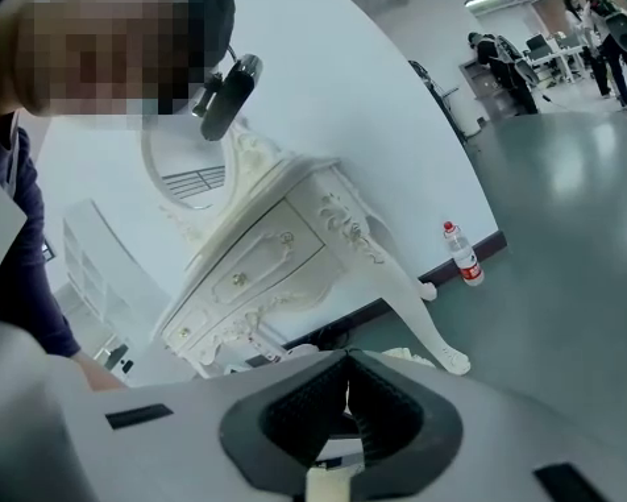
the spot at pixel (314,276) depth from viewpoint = 39.8 cm.
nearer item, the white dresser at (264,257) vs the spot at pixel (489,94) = The white dresser at (264,257).
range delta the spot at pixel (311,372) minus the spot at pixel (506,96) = -153.5 cm.
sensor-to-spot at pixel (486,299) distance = 55.4 cm.
